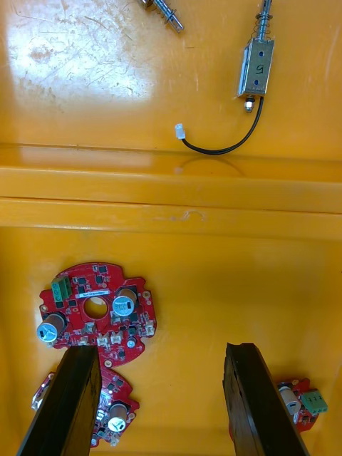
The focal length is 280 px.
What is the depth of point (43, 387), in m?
0.246
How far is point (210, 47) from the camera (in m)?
0.171
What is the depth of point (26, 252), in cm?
21.6
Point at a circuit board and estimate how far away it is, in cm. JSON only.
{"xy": [130, 312], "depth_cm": 20.4}
